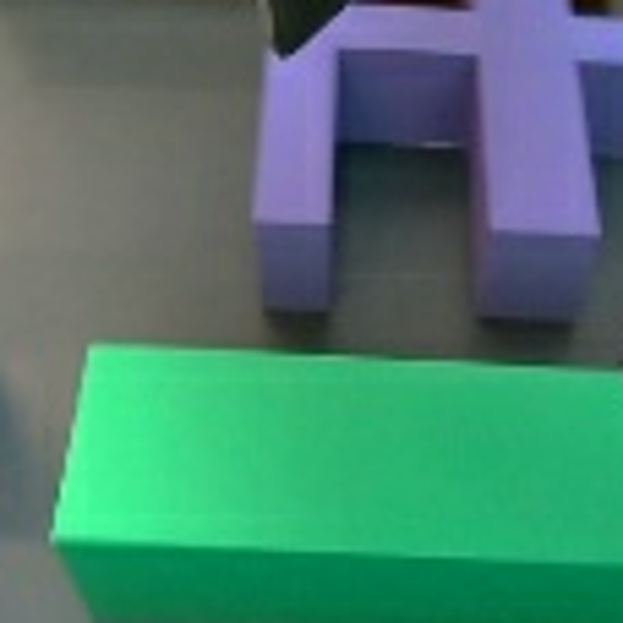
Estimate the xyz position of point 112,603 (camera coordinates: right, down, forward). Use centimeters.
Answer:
(-4.6, 5.1, 20.5)

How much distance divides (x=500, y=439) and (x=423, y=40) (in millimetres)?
108

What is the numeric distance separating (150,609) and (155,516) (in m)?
0.03

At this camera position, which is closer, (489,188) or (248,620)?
(248,620)

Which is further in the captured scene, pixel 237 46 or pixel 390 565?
pixel 237 46

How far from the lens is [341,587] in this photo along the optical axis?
19.0 centimetres

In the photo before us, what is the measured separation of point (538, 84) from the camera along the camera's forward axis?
0.814 feet

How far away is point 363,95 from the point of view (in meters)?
0.27

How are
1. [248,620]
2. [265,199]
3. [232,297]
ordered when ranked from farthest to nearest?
[232,297]
[265,199]
[248,620]

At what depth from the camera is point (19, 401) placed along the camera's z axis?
0.789ft

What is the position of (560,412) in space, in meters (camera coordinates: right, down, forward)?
(0.058, 0.018, 0.192)

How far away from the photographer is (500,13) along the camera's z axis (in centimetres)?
26.2

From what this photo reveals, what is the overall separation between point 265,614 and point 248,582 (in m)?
0.01

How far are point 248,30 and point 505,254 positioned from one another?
0.403ft

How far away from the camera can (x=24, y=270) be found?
26.0 centimetres

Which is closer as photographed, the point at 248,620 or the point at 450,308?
the point at 248,620

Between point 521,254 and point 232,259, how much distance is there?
8.6 cm

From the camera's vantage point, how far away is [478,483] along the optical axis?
185mm

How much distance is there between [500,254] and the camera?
9.04 inches

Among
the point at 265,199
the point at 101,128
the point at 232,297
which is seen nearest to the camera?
the point at 265,199

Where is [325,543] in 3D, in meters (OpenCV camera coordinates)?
(0.003, 0.037, 0.180)

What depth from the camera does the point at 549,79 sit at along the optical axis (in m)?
0.25

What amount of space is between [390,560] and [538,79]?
12.6 cm
